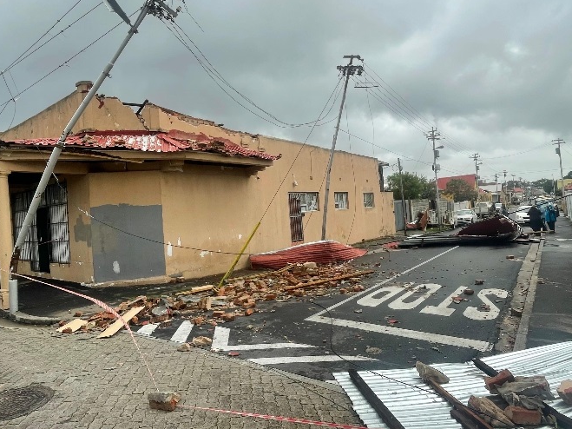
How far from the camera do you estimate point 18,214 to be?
16.3 meters

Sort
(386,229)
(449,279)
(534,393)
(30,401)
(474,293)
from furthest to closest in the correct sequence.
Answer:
(386,229) > (449,279) > (474,293) > (30,401) > (534,393)

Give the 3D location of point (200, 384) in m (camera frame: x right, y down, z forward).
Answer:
(-0.98, 1.97, 5.07)

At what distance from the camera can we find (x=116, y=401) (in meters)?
4.63

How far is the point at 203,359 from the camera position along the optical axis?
600 centimetres

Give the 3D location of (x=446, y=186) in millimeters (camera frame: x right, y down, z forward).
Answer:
(28165, -4920, 75689)

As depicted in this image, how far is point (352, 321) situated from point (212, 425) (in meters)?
4.06

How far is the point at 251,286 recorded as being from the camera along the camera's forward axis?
433 inches

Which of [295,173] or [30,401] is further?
[295,173]

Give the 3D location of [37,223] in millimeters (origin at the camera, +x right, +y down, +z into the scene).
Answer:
(-8149, 306, 14563)

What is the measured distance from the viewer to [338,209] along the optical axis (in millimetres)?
22127

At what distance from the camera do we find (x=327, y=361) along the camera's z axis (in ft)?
18.6

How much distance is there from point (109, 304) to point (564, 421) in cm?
881

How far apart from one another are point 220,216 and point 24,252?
23.8ft

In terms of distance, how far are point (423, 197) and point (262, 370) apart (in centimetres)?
5078

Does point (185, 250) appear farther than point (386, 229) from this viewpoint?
No

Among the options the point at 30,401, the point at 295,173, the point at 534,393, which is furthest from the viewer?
the point at 295,173

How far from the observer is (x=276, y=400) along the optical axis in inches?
178

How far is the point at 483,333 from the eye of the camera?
656 centimetres

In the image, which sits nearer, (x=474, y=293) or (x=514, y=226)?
(x=474, y=293)

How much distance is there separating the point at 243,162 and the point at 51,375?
9.39m

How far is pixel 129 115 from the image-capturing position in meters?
12.9

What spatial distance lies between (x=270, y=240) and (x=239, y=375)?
11714 mm
